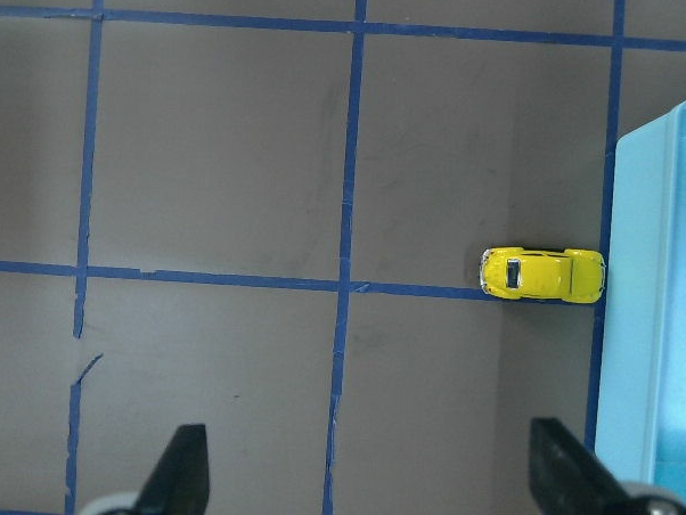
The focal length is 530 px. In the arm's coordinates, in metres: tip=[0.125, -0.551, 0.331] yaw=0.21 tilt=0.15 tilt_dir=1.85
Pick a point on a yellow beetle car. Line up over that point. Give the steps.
Yellow beetle car: pixel (514, 272)
Going straight down, the gripper lands at: (345, 318)
Gap right in the image ≈ 0.145 m
Gap up in the image ≈ 0.040 m
Image right, in the arm's axes = (cos(yaw), sin(yaw)) = (cos(0.21), sin(0.21)) = (0.978, 0.208)
Image up, in the arm's axes = (-sin(yaw), cos(yaw)) = (-0.208, 0.978)
Move = gap right × image right + gap up × image up = 0.145 × (0.978, 0.208) + 0.040 × (-0.208, 0.978) = (0.133, 0.069) m
New position = tip + move = (0.125, -0.551) + (0.133, 0.069) = (0.258, -0.482) m
Length of the move = √(0.133² + 0.069²) = 0.150 m
Lined up before the move (within 0.02 m)? 0.150 ≥ 0.02, so no
